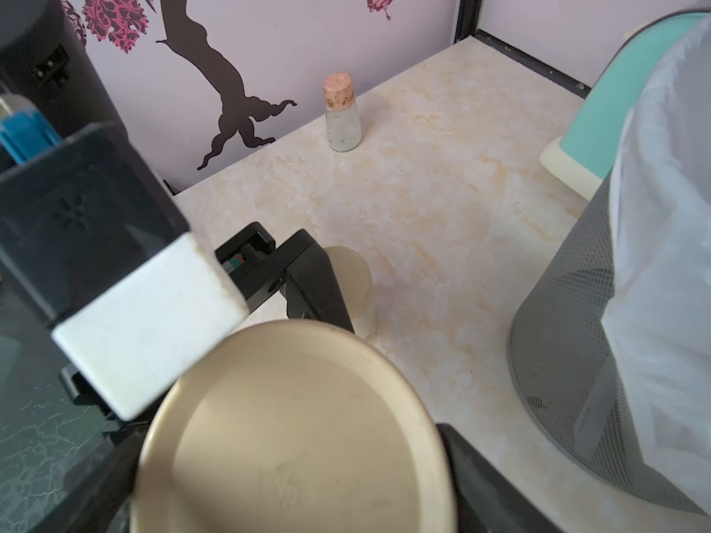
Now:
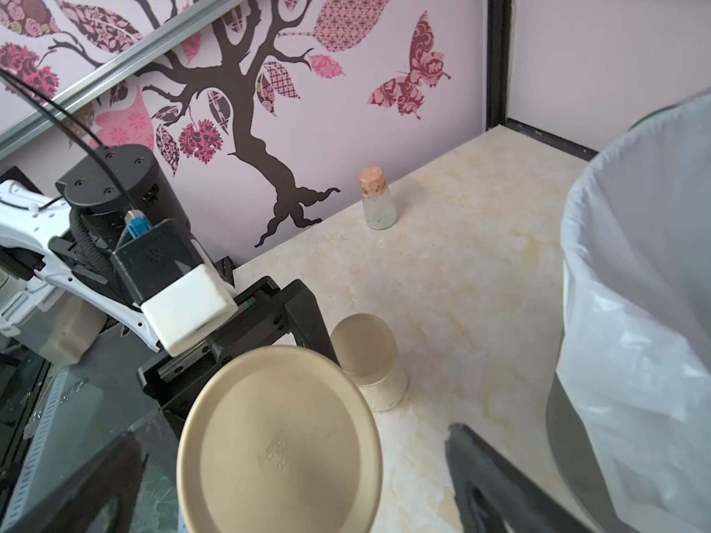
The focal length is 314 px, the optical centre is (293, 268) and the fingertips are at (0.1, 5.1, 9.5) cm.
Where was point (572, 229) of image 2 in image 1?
[662, 137]
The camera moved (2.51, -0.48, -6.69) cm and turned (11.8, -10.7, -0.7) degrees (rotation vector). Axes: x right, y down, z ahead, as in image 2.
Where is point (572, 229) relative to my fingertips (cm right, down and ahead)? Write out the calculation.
In image 1: (662, 137)
Lens distortion: small
With the camera's turn undone = (662, 137) rotated by (-11.8, 10.7, 0.7) degrees = (805, 188)
Parallax in x = 805 - 572 = 233 px
Pixels from centre = 805 - 293 = 512 px
Depth = (focal length * move right - pixels from centre * move ahead) / parallax = (314 * 2.51 - 512 * (-6.69)) / 233 = (788.14 - (-3425.28)) / 233 = 4213.42 / 233 = 18.1 cm
Right of the camera ~ 16.2 cm
Down from the camera ~ -2.1 cm
Offset = (right, down, depth) - fingertips = (16.2, -2.1, 18.1) - (0.1, 5.1, 9.5) = (16.1, -7.2, 8.6) cm
Would the fingertips close on that exact spot? no
